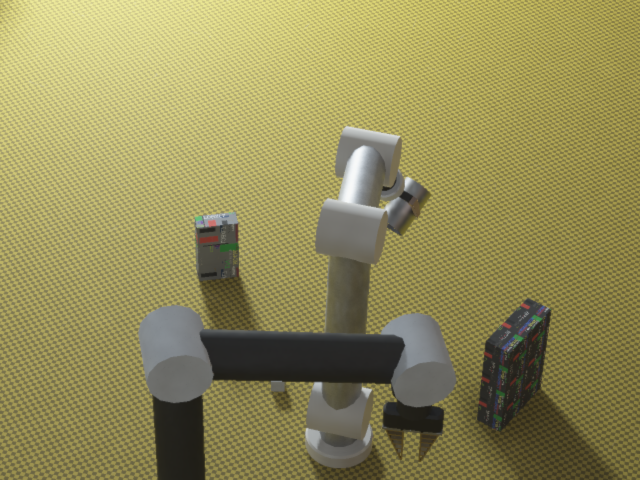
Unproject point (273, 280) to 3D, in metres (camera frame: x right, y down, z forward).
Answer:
(-0.104, 0.090, 4.098)

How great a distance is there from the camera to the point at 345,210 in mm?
3372

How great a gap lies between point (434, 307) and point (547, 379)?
0.31m

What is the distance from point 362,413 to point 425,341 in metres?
0.63

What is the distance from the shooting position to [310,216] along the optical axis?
4.26 metres

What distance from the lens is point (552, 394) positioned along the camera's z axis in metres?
3.85

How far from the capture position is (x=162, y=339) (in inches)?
113.68

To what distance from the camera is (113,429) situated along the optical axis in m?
3.75

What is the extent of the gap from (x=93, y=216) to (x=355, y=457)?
961 mm

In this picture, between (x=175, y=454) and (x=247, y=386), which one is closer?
(x=175, y=454)

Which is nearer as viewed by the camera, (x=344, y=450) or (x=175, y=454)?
(x=175, y=454)

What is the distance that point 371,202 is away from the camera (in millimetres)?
3454

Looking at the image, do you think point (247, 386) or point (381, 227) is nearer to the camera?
point (381, 227)

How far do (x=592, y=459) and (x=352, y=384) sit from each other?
531 mm

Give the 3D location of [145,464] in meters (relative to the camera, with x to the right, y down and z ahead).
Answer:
(-0.349, 0.450, 3.685)

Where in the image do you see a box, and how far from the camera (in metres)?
[513,364], 3.662 metres

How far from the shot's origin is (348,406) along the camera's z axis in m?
3.61

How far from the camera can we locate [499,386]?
3.69 meters
